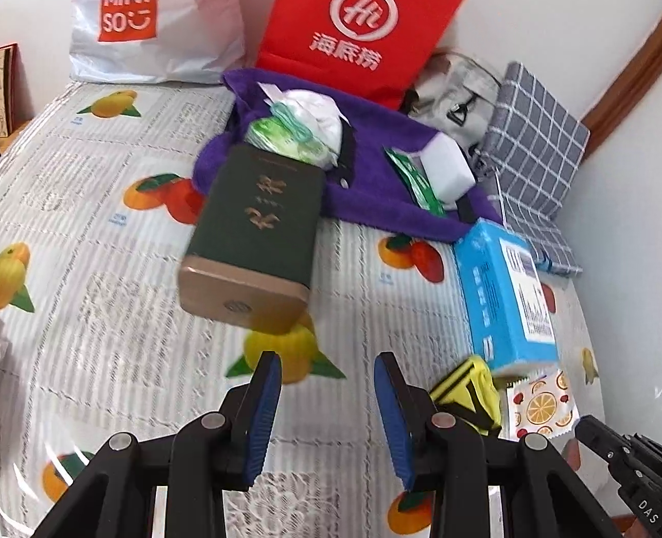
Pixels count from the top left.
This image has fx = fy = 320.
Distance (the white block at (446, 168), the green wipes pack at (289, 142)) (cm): 19.5
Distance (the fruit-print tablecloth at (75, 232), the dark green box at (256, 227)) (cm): 16.4
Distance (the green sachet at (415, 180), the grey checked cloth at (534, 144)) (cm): 25.6
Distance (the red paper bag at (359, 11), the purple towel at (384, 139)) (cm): 19.2
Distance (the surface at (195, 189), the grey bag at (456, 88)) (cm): 42.2
